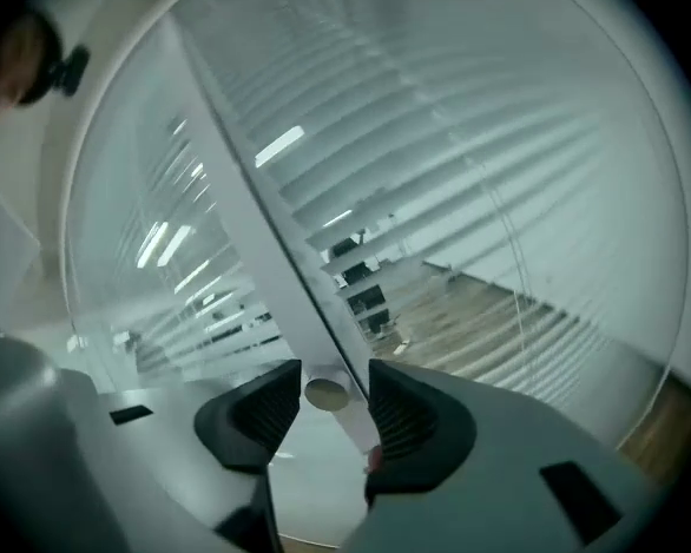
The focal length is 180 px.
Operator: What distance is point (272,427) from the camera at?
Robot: 6.9 cm
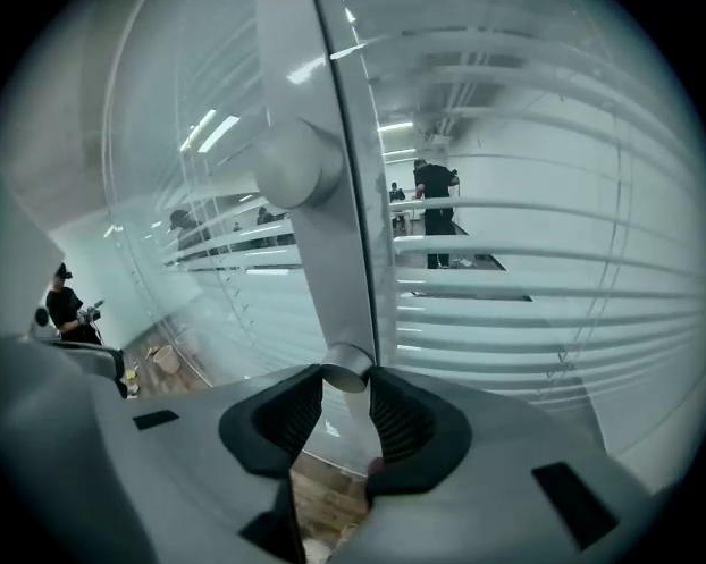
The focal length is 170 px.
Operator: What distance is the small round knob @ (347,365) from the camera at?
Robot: 9.7 cm
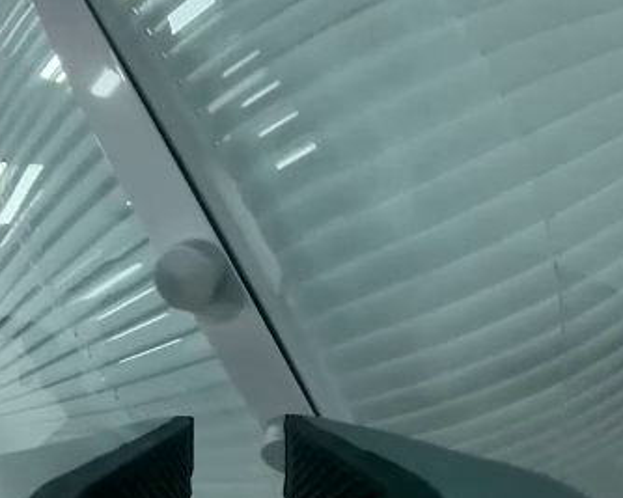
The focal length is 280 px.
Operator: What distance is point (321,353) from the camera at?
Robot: 15.6 cm
